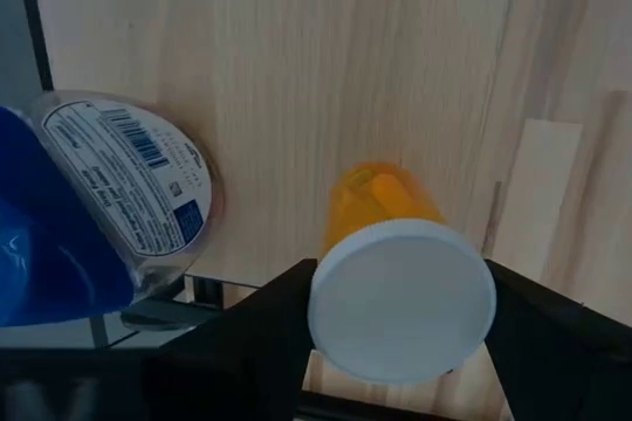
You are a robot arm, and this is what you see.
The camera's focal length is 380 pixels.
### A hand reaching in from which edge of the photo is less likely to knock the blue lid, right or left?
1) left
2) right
2) right

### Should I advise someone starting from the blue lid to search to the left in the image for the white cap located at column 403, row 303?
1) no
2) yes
1) no

